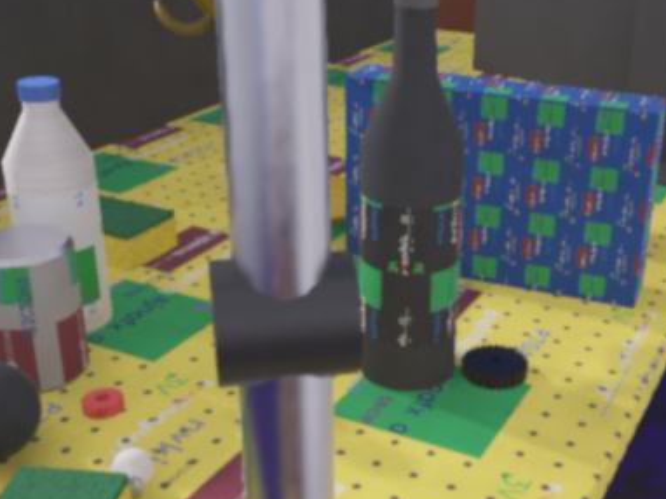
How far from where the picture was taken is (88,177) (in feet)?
2.599

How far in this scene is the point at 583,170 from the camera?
0.826 m

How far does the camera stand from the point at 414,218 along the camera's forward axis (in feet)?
2.222

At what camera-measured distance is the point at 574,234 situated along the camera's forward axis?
851 mm

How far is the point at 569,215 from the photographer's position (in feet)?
2.779

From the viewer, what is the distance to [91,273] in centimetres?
81.7

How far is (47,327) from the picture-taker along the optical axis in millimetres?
723

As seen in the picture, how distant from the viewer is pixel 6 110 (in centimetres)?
114.7

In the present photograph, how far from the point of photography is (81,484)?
0.590m
